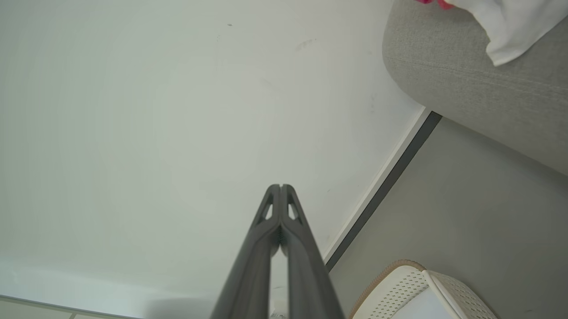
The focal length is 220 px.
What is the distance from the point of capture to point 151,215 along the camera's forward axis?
0.70 metres

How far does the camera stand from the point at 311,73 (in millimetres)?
532

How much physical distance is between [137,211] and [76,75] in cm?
41.0

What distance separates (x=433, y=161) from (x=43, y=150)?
3.446ft

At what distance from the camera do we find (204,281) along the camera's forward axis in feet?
2.88

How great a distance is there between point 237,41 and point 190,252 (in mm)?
717

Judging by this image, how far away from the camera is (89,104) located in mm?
523

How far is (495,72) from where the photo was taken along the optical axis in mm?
188

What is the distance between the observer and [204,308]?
3.198 feet

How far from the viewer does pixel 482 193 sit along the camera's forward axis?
45.1 centimetres

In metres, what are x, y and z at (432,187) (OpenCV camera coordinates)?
(0.394, 0.074, 0.569)

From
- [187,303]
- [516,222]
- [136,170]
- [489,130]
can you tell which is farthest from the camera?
[187,303]

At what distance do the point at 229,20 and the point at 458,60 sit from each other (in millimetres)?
427

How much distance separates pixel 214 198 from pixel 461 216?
0.66m

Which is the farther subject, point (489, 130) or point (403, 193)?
point (403, 193)

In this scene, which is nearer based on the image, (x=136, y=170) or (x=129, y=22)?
(x=129, y=22)

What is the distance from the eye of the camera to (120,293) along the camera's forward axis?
2.860ft

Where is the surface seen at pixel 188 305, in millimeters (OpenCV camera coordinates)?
(-448, 686, 963)

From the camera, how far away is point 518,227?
0.37 metres

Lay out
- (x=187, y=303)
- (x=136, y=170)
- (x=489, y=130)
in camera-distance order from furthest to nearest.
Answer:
(x=187, y=303) > (x=136, y=170) > (x=489, y=130)

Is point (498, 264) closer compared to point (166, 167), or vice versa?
point (498, 264)

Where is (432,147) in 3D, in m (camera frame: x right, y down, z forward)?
(0.416, -0.035, 0.609)

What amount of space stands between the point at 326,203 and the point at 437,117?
40.0 centimetres
